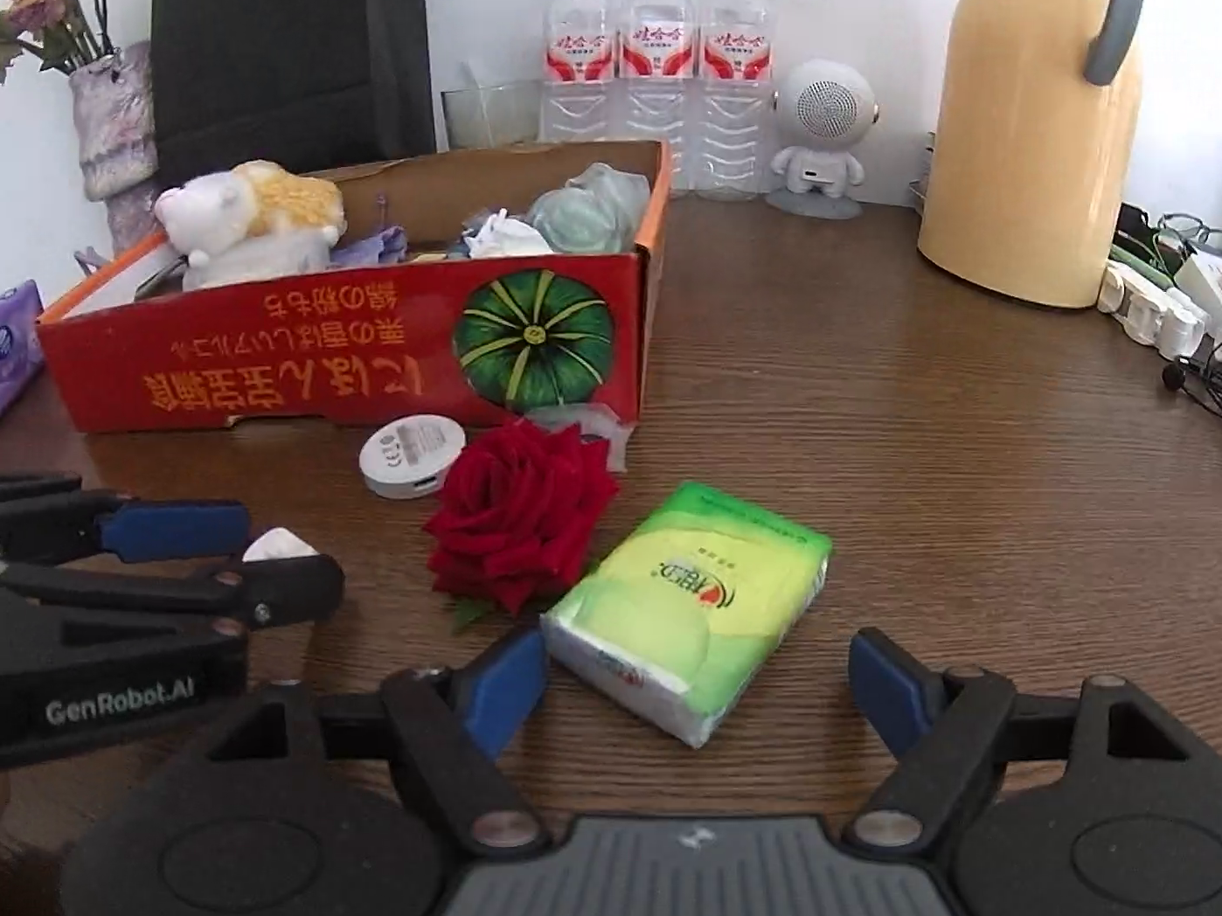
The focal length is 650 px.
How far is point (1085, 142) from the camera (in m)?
0.295
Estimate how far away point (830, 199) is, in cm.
48.3
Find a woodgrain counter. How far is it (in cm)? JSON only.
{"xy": [961, 423], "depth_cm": 25.4}
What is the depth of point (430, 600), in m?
0.172
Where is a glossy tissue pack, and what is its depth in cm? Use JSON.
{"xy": [690, 611], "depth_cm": 13.5}
